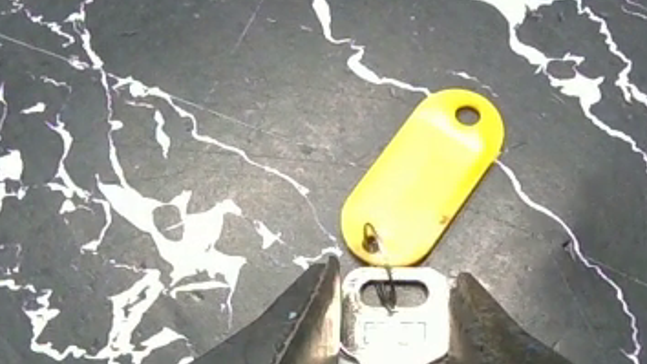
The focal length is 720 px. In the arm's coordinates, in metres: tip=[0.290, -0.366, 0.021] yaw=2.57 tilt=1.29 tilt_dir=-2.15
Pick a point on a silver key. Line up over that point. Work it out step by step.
Silver key: pixel (395, 341)
Where the gripper would land: (390, 299)
Error right in the image: about 0.001 m
Error up in the image: about -0.009 m
Image right, in the arm's axes = (cos(yaw), sin(yaw)) = (cos(2.57), sin(2.57)) = (-0.841, 0.541)
Image up, in the arm's axes = (-sin(yaw), cos(yaw)) = (-0.541, -0.841)
Move = error right * image right + error up * image up = 0.001 * (-0.841, 0.541) + (-0.009) * (-0.541, -0.841) = (0.004, 0.008) m
Goal = tip + move = (0.290, -0.366) + (0.004, 0.008) = (0.294, -0.358) m
Length of the move = sqrt(0.004^2 + 0.008^2) = 0.009 m
Lined up before moving (within 0.02 m)? 0.009 < 0.02, so yes
